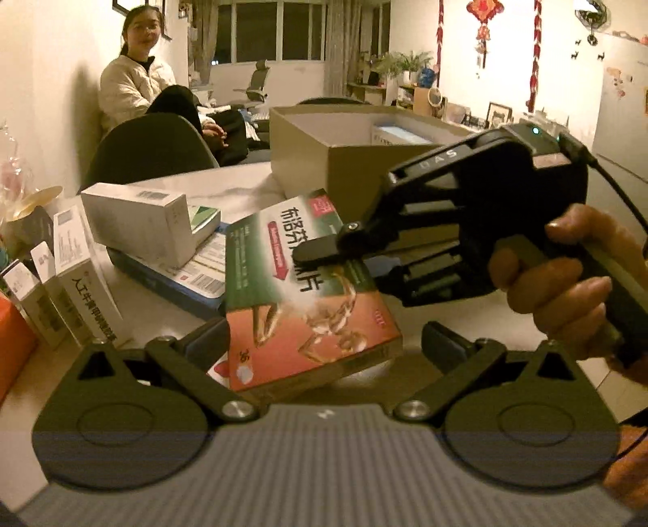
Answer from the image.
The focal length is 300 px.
Question: Estimate how far the spot at (436, 107) lies from the spot at (341, 352) in the physical scene. Measure in mm. Format: JSON
Answer: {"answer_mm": 3543}

Question: Camera distance of the spot at (341, 352)? Measure in mm. Format: JSON
Answer: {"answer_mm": 128}

Question: For the log: distance between the spot at (380, 309) and the spot at (577, 169)? Measure in mm. Format: JSON
Answer: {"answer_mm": 134}

Question: Which is further off, the spot at (502, 28) or the spot at (367, 28)? Format: JSON
Answer: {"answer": "spot at (367, 28)"}

Question: Compute the depth of the spot at (436, 107) in camera coordinates. Measure in mm. Format: JSON
Answer: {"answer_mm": 2979}

Question: please estimate depth for the spot at (380, 309)
Measure in mm. Format: JSON
Answer: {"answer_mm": 139}

Question: Would you say the spot at (555, 219) lies more than 93 millimeters from where the camera is? Format: JSON
Answer: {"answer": true}

